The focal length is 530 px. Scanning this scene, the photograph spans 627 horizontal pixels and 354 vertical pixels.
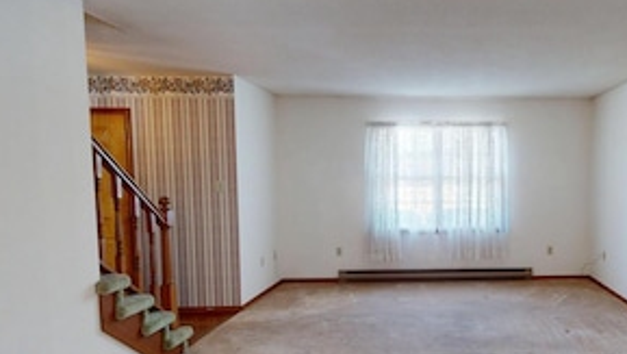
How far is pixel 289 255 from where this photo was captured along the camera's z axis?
6.68 m

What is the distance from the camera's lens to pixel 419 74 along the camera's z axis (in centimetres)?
473

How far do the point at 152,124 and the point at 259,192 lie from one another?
1202 mm

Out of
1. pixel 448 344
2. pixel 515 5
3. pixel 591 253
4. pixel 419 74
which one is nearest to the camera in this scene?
pixel 515 5

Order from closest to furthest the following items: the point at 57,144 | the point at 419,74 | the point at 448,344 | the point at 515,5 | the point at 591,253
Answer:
the point at 515,5
the point at 57,144
the point at 448,344
the point at 419,74
the point at 591,253

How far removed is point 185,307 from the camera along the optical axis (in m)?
5.56

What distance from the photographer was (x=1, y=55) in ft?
9.67

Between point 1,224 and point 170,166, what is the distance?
2.76m

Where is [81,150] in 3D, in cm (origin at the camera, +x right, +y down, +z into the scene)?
(-119, -13, 342)

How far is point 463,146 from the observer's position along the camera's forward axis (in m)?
6.14

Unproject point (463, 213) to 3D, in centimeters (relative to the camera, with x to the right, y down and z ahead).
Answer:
(185, 45, 616)

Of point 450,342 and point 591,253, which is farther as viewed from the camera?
point 591,253

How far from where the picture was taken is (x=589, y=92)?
5.41m

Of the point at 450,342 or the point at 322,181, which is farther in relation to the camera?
the point at 322,181

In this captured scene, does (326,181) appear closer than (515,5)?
No

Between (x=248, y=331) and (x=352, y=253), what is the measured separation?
2.07 m

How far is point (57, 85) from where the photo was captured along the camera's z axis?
3.29 m

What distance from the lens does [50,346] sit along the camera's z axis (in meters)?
3.09

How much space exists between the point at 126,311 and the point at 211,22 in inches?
71.6

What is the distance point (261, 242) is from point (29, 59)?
3.36 meters

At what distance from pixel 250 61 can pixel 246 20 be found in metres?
1.24

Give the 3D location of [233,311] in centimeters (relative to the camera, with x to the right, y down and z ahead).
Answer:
(-68, 131, 544)

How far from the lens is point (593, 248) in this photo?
5728mm
